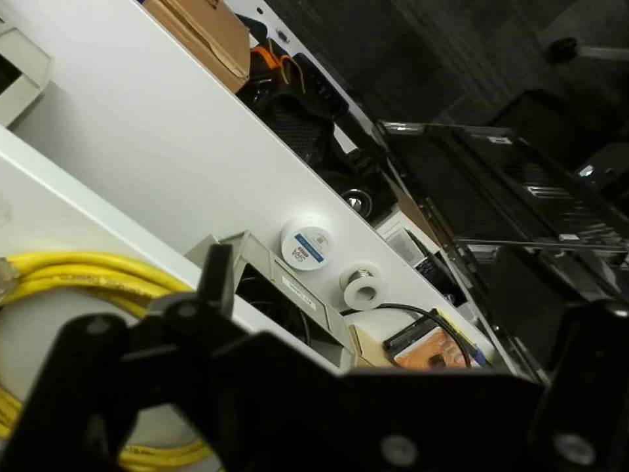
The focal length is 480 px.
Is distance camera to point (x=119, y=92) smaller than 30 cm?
nope
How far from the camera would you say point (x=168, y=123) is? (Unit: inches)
approximately 19.7 in
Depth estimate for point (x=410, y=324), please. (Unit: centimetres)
approximately 70.6 cm
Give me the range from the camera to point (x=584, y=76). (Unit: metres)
approximately 1.713 m
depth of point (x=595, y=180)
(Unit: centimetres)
approximately 132.1 cm
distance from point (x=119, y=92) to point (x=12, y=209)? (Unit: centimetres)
approximately 33.1 cm
